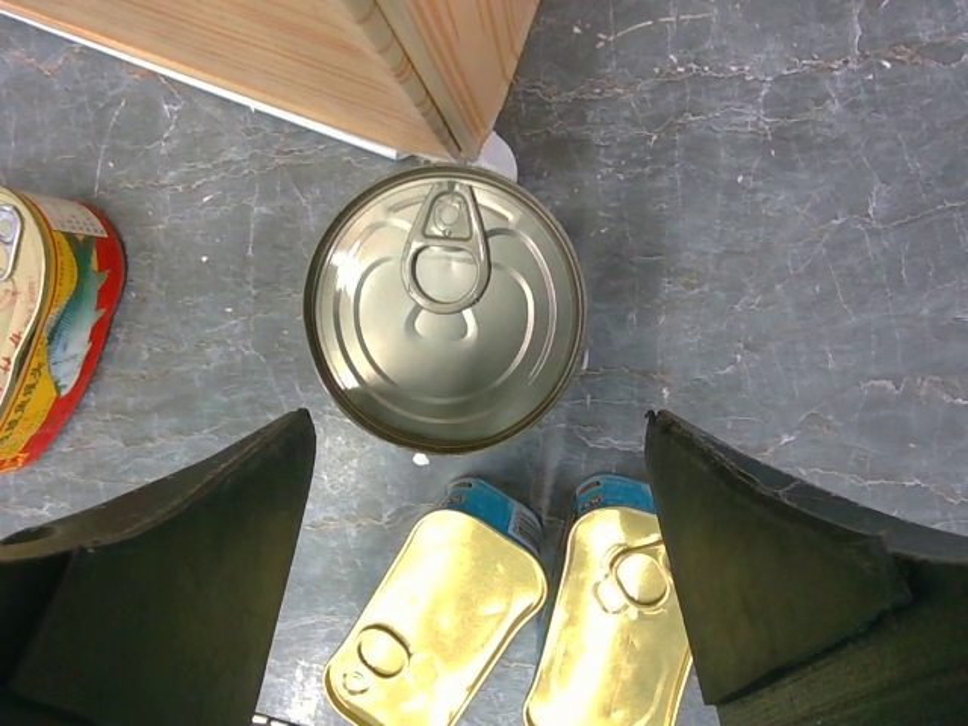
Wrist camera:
Input: distance gripper fingertips→the tin at pixel (465, 581)? Use mm. Roughly is fine. Format: JSON
Output: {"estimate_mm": 94}
Input: I'm aiming for the tall can at pixel (62, 253): left or right from here? Format: JSON
Output: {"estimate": "left"}
Input: In gripper-forward terms, how far away is the tall can at pixel (62, 253) from the tips? Use mm. Roughly is fine. Format: JSON
Output: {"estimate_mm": 107}
